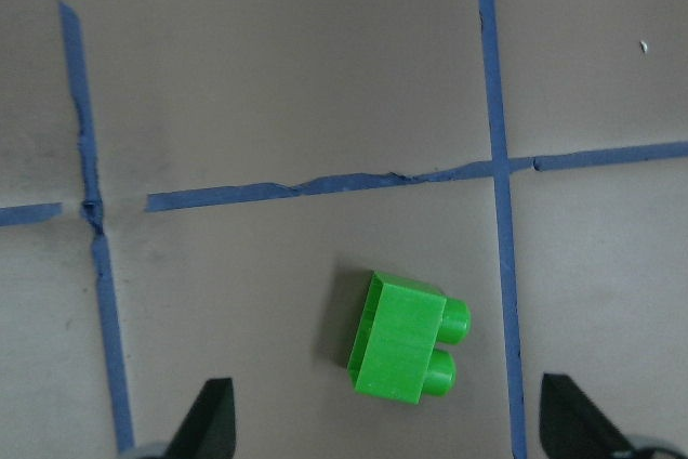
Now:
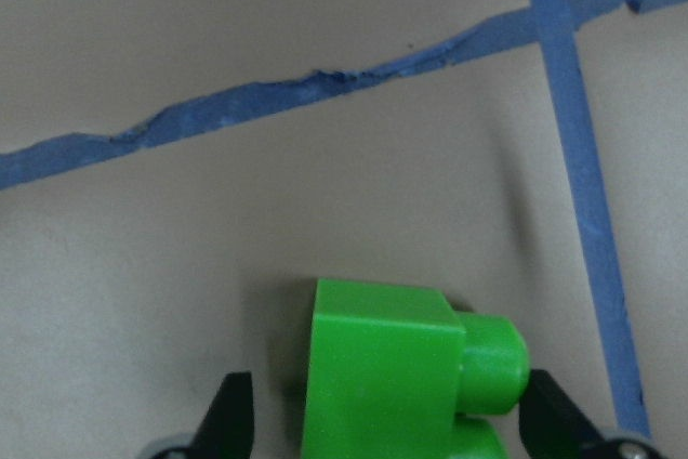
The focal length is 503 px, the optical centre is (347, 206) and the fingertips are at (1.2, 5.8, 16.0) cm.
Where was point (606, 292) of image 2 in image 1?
[509, 298]
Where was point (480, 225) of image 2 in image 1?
[455, 257]
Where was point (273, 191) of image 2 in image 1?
[361, 225]
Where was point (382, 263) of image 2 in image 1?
[406, 268]
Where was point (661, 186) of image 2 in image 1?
[539, 251]
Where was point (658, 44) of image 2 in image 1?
[545, 186]
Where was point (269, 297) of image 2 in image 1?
[349, 277]
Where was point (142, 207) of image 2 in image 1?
[296, 223]
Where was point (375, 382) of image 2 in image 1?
[404, 317]
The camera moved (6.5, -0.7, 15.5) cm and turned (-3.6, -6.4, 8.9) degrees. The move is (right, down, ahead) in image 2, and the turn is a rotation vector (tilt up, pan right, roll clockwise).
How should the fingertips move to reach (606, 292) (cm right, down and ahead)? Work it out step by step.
Same point in image 1: (509, 298)
Lens distortion: small
Without the rotation = (509, 298) rotated by (3.6, 6.4, -8.9) degrees = (582, 238)
Disparity in y = 238 − 292 = -54 px
Pixels from centre = 238 − 206 = 32 px
Depth = (focal length × move down − pixels from centre × move ahead) ÷ disparity = (503 × (-0.7) − 32 × 15.5) ÷ (-54) = (-352.1 − 496) ÷ (-54) = -848.1 ÷ (-54) = 15.7 cm
Right of the camera = (x − centre x) × depth ÷ focal length = (606 − 347) × 15.7 ÷ 503 = 8.1 cm
Down from the camera = (y − centre y) × depth ÷ focal length = (292 − 206) × 15.7 ÷ 503 = 2.7 cm
From the fingertips = (right, down, depth) − fingertips = (8.1, 2.7, 15.7) − (1.2, 5.8, 16.0) = (6.9, -3.1, -0.3) cm
If I closed now, would that point be between the fingertips? no
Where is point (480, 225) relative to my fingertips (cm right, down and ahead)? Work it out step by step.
Same point in image 1: (455, 257)
Lens distortion: small
Without the rotation = (455, 257) rotated by (3.6, 6.4, -8.9) degrees = (519, 204)
Disparity in x = 519 − 480 = 39 px
Pixels from centre = 519 − 347 = 172 px
Depth = (focal length × move right − pixels from centre × move ahead) ÷ disparity = (503 × 6.5 − 172 × 15.5) ÷ 39 = (3269.5 − 2666) ÷ 39 = 603.5 ÷ 39 = 15.5 cm
Right of the camera = (x − centre x) × depth ÷ focal length = (480 − 347) × 15.5 ÷ 503 = 4.1 cm
Down from the camera = (y − centre y) × depth ÷ focal length = (225 − 206) × 15.5 ÷ 503 = 0.6 cm
From the fingertips = (right, down, depth) − fingertips = (4.1, 0.6, 15.5) − (1.2, 5.8, 16.0) = (2.9, -5.2, -0.5) cm
If I closed now, would that point be between the fingertips? no
